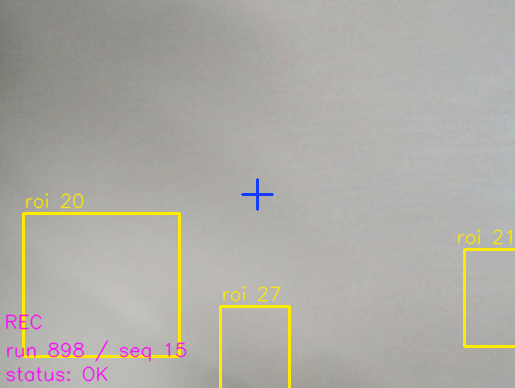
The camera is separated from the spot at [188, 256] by 6.6 inches.
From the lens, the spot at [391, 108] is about 6.3 inches away.
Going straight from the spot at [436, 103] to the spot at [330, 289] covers 2.0 inches.
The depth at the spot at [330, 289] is 6.6 inches.
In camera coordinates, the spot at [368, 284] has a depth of 6.5 inches.
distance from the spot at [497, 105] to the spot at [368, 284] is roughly 2.0 inches
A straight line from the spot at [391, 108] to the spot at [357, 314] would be 2.0 inches long.
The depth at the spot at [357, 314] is 6.6 inches.
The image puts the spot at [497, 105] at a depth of 6.3 inches.
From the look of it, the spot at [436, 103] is 6.3 inches from the camera.
